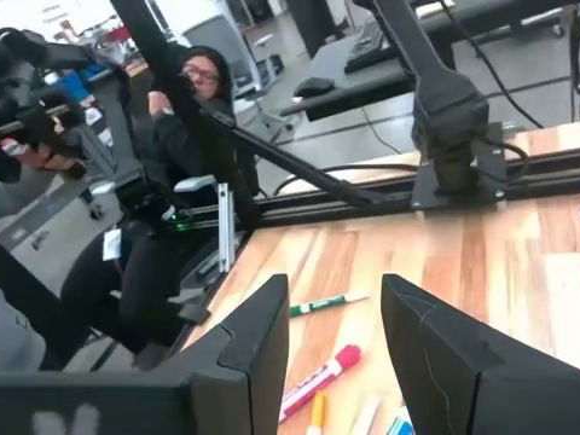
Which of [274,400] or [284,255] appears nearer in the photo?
[274,400]

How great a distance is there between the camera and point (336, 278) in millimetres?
532

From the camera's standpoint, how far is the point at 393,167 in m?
0.679

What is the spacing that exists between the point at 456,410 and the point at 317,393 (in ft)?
1.190

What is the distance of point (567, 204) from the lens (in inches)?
18.28

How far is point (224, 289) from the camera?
61.8 cm

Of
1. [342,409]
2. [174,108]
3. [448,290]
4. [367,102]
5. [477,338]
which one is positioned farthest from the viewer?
[367,102]

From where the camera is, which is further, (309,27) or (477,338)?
(309,27)

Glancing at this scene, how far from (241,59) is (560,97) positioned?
2.256 meters

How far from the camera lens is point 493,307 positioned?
0.398m

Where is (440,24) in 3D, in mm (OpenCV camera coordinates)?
(307, -393, 788)

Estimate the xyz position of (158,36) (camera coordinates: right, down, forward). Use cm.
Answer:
(-18.2, -25.1, 54.5)

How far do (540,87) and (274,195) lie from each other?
2288 millimetres

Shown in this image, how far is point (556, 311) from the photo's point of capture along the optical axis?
0.367 m

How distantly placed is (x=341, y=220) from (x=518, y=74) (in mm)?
2565

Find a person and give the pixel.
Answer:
(190, 146)

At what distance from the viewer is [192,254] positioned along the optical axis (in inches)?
32.22

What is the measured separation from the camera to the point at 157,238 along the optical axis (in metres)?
0.847
